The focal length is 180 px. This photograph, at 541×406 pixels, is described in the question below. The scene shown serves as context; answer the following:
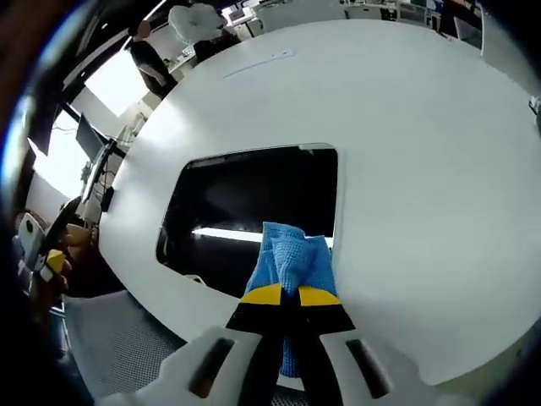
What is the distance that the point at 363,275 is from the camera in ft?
0.39

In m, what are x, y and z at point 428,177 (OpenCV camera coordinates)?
(0.141, -0.027, 0.124)

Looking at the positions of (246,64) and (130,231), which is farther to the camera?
(246,64)

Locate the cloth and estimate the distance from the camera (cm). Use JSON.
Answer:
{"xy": [287, 254], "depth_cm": 10.6}

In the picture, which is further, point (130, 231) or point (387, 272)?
point (130, 231)

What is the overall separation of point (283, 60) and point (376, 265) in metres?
0.43

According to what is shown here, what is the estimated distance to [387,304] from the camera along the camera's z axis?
10.2cm

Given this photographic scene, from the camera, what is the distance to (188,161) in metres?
0.25

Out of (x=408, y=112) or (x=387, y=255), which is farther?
(x=408, y=112)

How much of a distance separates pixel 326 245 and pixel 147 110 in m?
5.07

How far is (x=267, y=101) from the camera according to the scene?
246 millimetres

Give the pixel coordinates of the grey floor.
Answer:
(127, 347)

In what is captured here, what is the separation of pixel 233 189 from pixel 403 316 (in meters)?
0.20

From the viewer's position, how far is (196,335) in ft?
0.46

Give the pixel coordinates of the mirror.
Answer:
(245, 194)

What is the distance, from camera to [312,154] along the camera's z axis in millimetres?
172

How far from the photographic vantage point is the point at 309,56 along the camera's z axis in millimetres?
287

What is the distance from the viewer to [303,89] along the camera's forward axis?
0.23m

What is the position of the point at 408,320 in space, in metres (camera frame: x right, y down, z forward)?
(0.101, 0.089, 0.089)

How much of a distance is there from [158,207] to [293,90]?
0.29 meters
